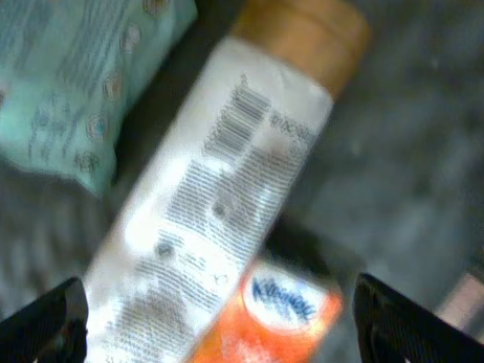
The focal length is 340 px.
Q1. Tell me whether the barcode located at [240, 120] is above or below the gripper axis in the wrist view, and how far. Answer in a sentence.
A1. Seen from the wrist camera, the barcode located at [240, 120] sits off the gripper axis vertically, at 3.8cm up.

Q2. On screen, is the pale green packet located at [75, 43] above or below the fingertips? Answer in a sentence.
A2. In the picture, the pale green packet located at [75, 43] is above the fingertips.

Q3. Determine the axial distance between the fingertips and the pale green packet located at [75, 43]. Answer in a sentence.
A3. Counting only the direction the gripper points, the pale green packet located at [75, 43] is ahead of the jaw tips by 7.2cm.

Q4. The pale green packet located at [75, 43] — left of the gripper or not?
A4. yes

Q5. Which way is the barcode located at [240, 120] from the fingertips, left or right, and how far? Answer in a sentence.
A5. The side offset from the fingertips to the barcode located at [240, 120] works out to 0.7cm to the right.

